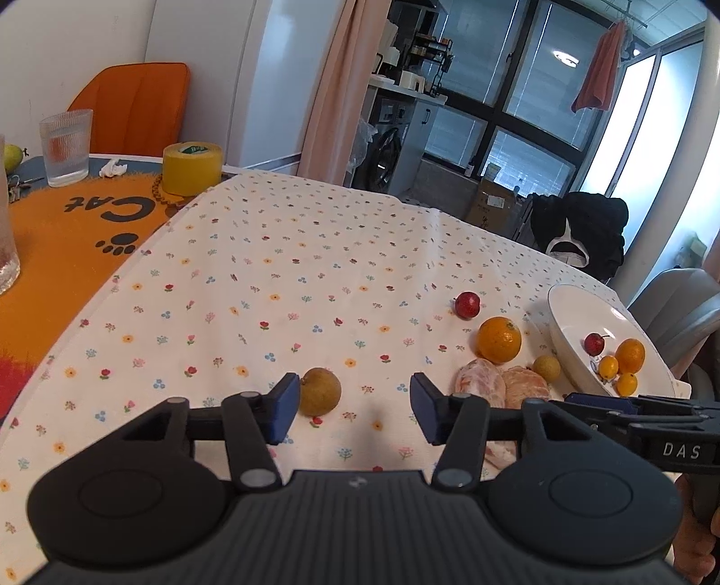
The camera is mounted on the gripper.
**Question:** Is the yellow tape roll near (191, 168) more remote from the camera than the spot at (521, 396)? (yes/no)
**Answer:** yes

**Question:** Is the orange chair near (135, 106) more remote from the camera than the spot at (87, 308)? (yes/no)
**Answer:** yes

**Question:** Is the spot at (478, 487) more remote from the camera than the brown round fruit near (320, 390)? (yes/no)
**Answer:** no

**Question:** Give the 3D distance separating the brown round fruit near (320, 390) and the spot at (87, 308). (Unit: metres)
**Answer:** Around 0.178 metres.

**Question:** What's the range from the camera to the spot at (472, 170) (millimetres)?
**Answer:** 2537 millimetres or so.

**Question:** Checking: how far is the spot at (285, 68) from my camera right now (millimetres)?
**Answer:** It's roughly 772 millimetres from the lens.

